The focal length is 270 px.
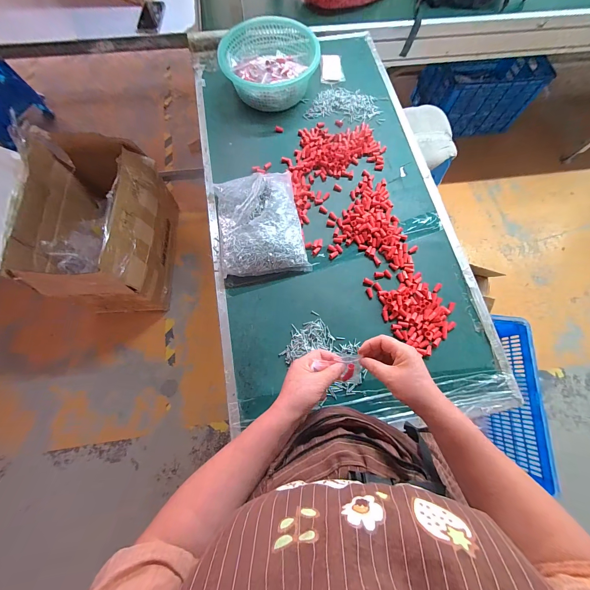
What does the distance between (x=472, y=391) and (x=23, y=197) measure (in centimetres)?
158.9

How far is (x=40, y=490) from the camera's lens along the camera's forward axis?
3.646ft

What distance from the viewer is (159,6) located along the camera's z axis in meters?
0.959

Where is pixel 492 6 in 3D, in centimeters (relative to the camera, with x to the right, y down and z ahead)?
(71.8, -104.9, 96.8)

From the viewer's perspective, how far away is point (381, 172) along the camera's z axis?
28.92 inches

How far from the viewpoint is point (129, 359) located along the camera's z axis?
1.331m

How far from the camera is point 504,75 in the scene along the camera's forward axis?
62.95 inches

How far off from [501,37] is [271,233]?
1.268m

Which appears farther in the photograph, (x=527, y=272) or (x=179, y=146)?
(x=179, y=146)

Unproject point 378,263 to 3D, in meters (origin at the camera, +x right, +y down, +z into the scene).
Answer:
(0.202, -0.075, 0.647)

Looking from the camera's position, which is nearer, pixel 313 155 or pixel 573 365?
pixel 313 155

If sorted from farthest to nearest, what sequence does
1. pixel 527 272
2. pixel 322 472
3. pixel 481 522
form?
pixel 527 272 → pixel 322 472 → pixel 481 522

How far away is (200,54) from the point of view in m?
0.881

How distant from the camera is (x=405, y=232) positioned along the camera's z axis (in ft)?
2.223

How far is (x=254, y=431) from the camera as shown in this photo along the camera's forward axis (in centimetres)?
35.7

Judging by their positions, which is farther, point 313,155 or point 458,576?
point 313,155

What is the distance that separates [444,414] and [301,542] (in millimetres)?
241

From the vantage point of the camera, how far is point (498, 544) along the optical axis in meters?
0.195

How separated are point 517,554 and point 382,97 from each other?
40.68 inches

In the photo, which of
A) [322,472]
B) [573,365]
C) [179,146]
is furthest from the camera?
[179,146]

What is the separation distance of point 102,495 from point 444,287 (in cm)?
153.1

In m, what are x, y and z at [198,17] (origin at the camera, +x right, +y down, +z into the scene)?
(-0.339, -0.978, 0.941)

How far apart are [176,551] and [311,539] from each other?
17.1 cm
